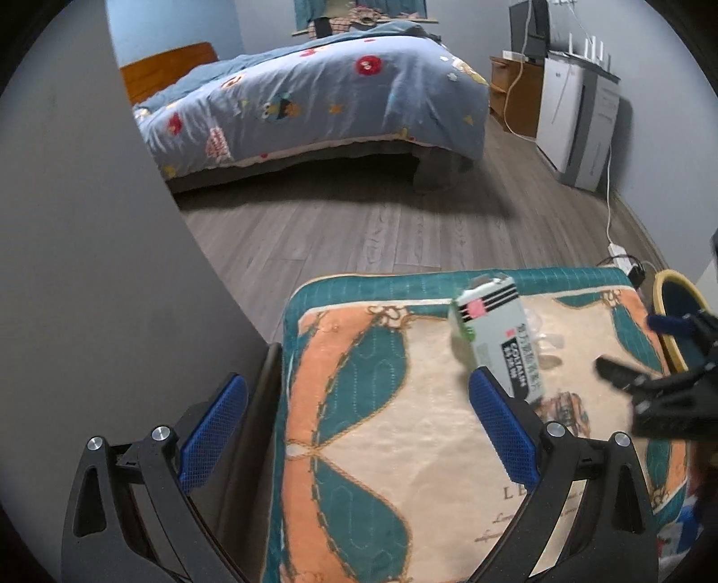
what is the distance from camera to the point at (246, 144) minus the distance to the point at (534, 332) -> 60.1 cm behind.
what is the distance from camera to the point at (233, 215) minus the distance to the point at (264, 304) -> 28.5 cm behind.
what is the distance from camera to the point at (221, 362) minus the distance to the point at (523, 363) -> 12.2 cm behind.
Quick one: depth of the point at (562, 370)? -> Estimated at 24.6 cm.
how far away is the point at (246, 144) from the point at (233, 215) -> roughly 27.9 cm
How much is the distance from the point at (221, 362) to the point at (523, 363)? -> Around 37.2 cm, point to point.
